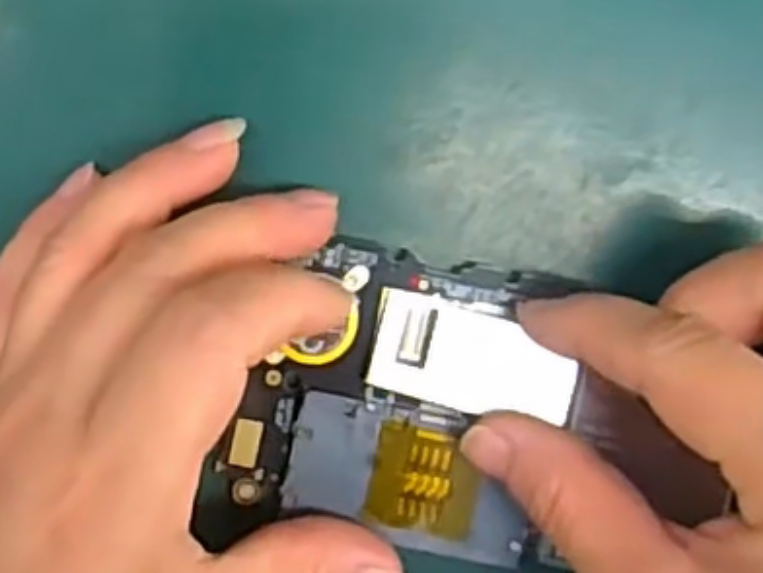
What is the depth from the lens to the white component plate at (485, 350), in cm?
24.5
